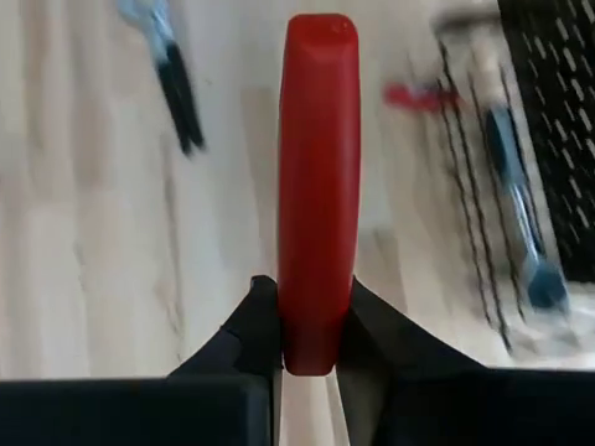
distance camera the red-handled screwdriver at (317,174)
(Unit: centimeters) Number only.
7.4
